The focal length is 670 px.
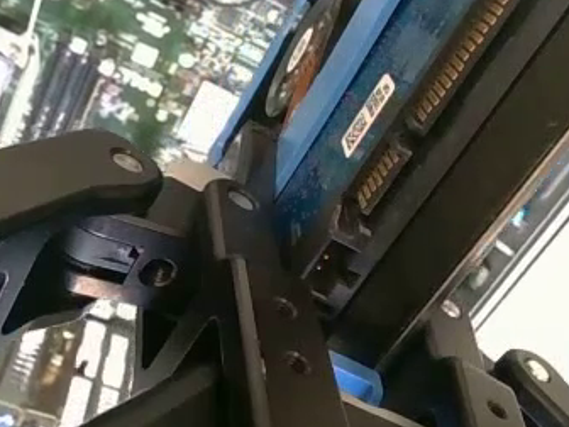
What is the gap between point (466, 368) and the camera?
10.1cm

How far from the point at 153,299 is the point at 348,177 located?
0.04 metres

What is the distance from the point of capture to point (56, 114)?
17.47 inches

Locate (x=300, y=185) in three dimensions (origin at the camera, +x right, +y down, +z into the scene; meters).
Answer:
(0.003, -0.005, 0.129)

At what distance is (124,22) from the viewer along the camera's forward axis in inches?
16.53

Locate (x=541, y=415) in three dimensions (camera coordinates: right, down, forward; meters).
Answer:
(0.042, 0.033, 0.109)

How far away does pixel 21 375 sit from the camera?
45.0cm

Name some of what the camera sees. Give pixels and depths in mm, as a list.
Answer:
- disk [429, 100]: 104 mm

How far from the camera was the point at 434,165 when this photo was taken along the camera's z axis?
0.10 meters

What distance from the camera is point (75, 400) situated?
1.492 feet

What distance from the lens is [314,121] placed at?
134 millimetres

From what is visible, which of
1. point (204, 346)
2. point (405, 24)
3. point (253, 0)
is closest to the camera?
point (204, 346)

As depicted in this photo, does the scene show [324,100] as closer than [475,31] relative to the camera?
No

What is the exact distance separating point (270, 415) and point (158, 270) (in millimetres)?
46

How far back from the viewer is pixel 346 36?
0.14 metres

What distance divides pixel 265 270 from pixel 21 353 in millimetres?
416

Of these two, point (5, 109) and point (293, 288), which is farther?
point (5, 109)
